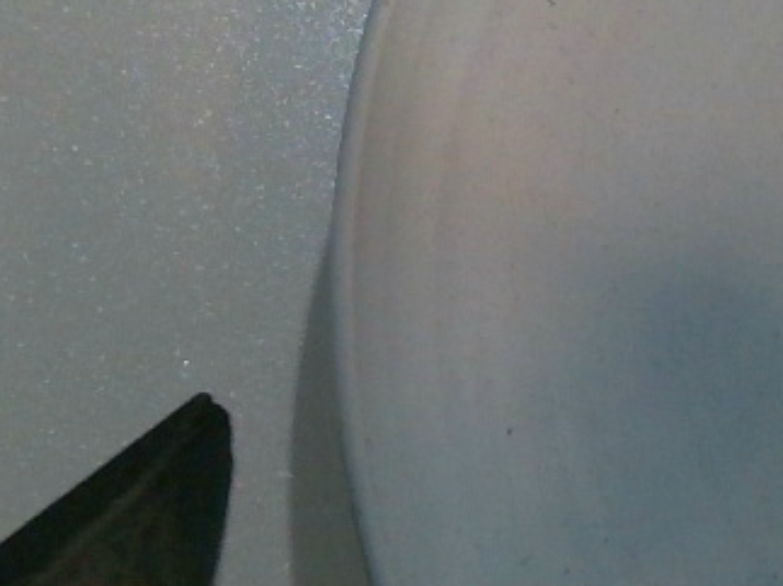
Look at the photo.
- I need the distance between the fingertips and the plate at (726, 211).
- ~0.033 m.
